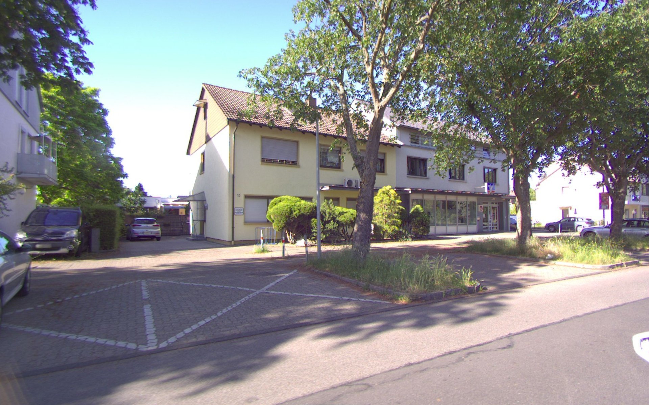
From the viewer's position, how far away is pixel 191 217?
2327cm

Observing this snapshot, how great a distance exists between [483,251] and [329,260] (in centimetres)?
711

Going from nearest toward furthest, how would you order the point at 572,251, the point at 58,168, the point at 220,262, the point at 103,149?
the point at 220,262 < the point at 572,251 < the point at 58,168 < the point at 103,149

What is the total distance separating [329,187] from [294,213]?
4697 mm

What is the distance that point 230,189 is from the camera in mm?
16465

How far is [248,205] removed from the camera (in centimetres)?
1716

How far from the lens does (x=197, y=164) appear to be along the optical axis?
21.7 metres

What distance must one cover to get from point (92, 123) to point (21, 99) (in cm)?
951

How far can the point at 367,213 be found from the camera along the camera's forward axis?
9160 millimetres

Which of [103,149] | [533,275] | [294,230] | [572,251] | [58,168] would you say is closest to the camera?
[533,275]

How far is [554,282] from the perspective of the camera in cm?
746

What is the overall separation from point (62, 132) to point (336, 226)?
67.5 feet

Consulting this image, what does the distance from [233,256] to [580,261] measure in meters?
11.0

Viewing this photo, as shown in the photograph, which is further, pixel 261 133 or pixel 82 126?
pixel 82 126

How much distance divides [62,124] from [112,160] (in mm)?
4744

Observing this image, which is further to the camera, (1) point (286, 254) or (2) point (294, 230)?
(2) point (294, 230)

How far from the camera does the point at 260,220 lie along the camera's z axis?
17.2m

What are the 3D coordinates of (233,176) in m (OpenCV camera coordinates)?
(-4.67, -1.36, 16.57)

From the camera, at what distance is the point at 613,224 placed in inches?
675

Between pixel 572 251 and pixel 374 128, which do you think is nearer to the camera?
pixel 374 128

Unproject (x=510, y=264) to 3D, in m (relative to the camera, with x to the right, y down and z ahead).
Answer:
(5.55, 1.73, 10.08)

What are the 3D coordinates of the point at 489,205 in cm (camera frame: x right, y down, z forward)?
(1430, 6, 2923)

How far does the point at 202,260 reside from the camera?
1052 centimetres
